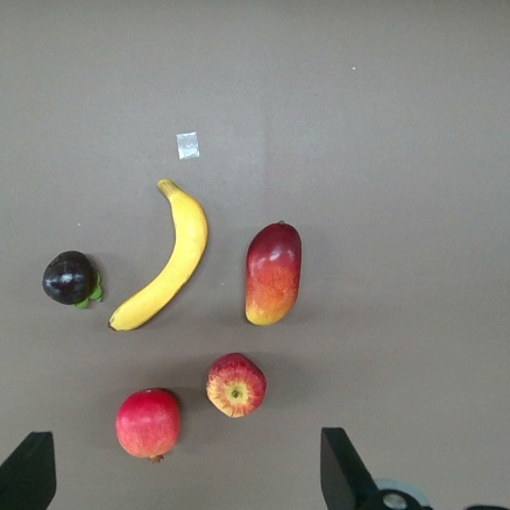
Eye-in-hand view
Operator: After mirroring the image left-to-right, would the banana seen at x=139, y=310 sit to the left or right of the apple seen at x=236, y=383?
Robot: Right
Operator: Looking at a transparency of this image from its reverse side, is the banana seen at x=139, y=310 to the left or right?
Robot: Right
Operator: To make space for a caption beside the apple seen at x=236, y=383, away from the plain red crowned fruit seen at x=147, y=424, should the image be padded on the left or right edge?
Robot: Right
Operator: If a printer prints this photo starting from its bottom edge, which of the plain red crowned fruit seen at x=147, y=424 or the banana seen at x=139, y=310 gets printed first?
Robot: The plain red crowned fruit
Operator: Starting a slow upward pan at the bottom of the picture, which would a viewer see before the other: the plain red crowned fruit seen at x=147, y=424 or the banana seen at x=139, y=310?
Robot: The plain red crowned fruit
